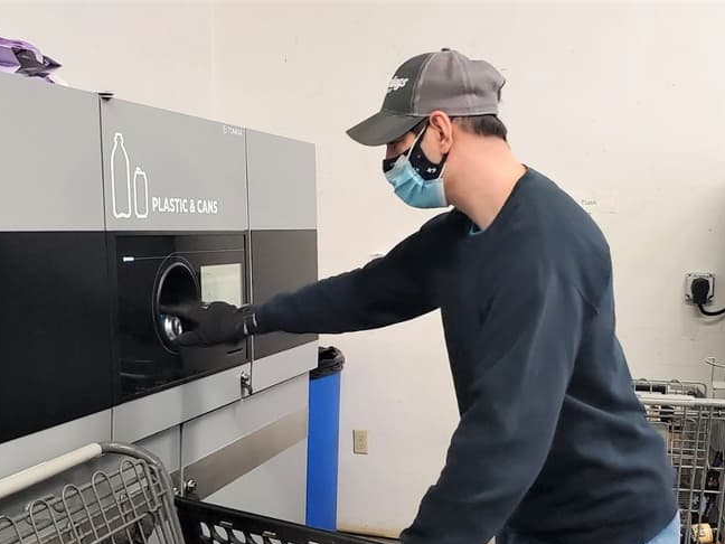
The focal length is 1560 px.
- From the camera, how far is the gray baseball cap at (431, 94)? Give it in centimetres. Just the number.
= 222.1
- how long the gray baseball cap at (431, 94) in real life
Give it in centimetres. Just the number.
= 23.2
